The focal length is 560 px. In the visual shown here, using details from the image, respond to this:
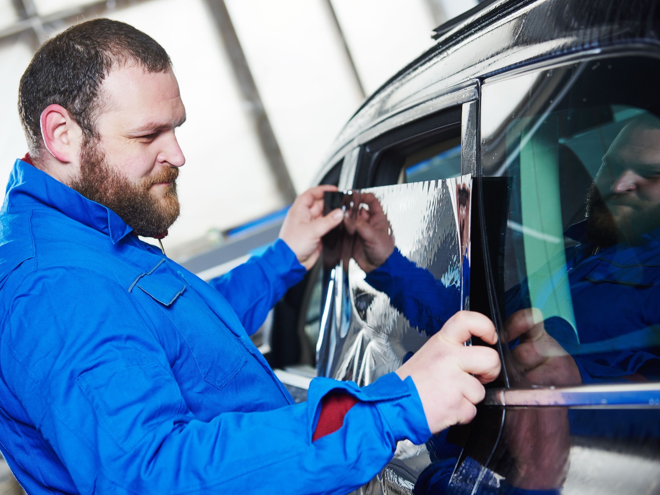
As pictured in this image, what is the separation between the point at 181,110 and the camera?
127 cm

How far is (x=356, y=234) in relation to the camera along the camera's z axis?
1473mm

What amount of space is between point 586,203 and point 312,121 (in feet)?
18.8

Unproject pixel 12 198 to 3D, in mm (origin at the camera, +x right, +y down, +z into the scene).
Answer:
(-642, -99, 1121)

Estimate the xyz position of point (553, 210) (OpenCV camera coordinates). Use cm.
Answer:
(43, -7, 110)

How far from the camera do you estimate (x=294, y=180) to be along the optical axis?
6663mm

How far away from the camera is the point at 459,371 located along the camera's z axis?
2.86ft

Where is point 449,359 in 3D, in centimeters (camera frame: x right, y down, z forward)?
(19, 17, 88)

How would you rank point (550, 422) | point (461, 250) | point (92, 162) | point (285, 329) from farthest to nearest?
point (285, 329) > point (92, 162) > point (461, 250) > point (550, 422)

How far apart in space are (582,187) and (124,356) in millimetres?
937

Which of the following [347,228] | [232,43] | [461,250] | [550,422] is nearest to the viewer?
[550,422]

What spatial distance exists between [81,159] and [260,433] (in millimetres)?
721

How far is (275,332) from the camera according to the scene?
244 centimetres

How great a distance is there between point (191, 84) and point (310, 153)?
5.11 feet

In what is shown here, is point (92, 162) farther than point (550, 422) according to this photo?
Yes

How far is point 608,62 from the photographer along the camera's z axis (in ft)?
2.67

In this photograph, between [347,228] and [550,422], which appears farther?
[347,228]

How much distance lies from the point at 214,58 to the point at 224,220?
1.82 m

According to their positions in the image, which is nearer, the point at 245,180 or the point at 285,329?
the point at 285,329

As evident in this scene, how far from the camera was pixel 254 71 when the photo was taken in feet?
21.1

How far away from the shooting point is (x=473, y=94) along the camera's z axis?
101cm

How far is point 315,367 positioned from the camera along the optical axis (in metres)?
2.18

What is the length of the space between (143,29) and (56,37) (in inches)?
209
